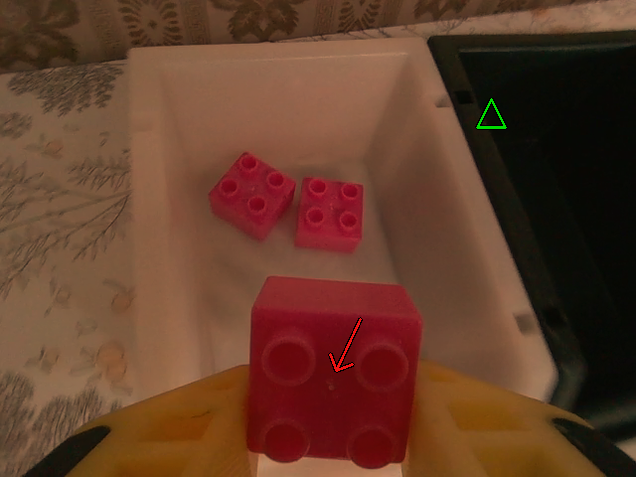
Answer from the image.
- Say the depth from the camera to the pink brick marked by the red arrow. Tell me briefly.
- Maybe 7.1 centimetres.
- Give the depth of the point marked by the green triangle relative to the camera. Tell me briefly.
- Close to 21.2 centimetres.
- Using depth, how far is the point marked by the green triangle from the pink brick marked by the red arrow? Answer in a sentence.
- The distance is about 19.2 centimetres.
